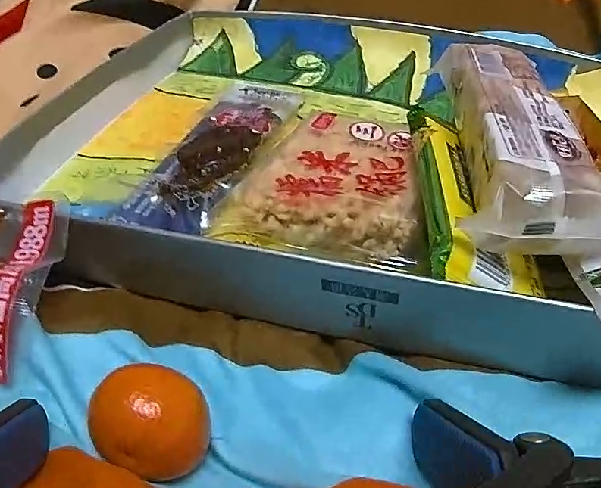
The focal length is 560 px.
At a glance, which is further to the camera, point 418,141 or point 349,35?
point 349,35

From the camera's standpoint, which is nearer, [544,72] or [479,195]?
[479,195]

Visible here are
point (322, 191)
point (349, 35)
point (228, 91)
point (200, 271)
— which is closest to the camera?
point (200, 271)

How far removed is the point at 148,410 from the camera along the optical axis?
0.13m

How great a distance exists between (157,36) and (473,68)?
0.726ft

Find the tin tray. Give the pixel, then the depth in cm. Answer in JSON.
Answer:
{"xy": [414, 303], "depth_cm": 16.1}

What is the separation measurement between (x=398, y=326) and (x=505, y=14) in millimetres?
332

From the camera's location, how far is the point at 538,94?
0.20 m

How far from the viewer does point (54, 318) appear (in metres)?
0.18

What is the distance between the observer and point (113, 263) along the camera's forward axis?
7.41 inches

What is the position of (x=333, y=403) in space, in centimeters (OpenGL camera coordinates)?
(1.0, -4.6, -16.1)

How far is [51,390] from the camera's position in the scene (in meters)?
0.15

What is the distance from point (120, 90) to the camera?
0.32 meters

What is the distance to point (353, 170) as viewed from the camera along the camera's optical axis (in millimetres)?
225

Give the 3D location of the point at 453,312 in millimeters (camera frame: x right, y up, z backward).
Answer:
(44, -19, -158)

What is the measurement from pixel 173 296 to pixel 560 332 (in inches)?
4.91

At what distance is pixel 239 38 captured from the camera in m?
0.38

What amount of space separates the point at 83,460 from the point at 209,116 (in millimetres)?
194
